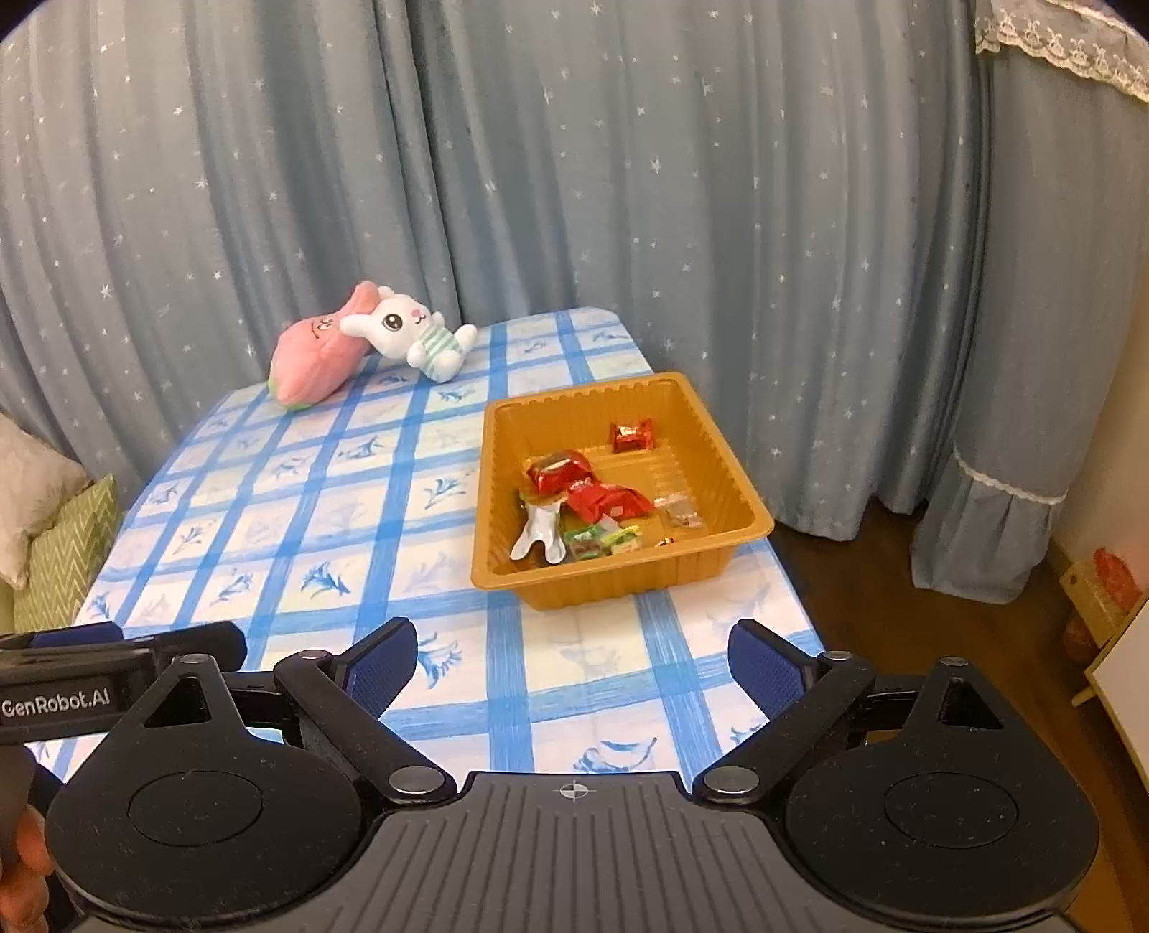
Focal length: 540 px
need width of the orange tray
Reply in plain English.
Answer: Approximately 0.212 meters.
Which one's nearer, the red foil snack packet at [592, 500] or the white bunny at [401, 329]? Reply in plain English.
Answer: The nearer one is the red foil snack packet.
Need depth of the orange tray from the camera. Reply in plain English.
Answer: Approximately 0.503 meters.
